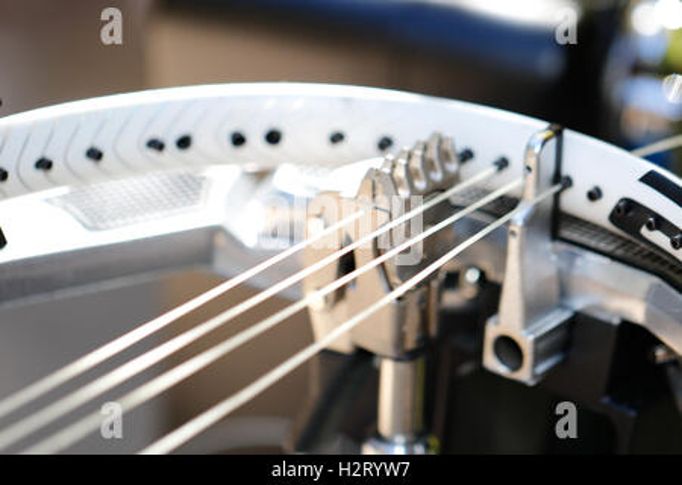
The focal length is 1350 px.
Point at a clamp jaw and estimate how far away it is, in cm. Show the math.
Pixel: (367, 288)
Opposite edges: (385, 452), (391, 158)
Span in the image = √((391 - 385)² + (452 - 158)²) = 294 px
Real span ≈ 7.3 cm
Distance from the camera = focal length × real span / span in the image = 1350 × 7.3 / 294 = 33.5 cm
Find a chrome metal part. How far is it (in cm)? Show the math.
Pixel: (529, 278)
Opposite edges: (523, 381), (550, 126)
Span in the image = √((550 - 523)² + (381 - 126)²) = 256 px
Real span ≈ 6.5 cm
Distance from the camera = focal length × real span / span in the image = 1350 × 6.5 / 256 = 34.3 cm
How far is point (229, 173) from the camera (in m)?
0.397
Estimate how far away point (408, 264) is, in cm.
32.6
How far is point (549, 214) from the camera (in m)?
0.344
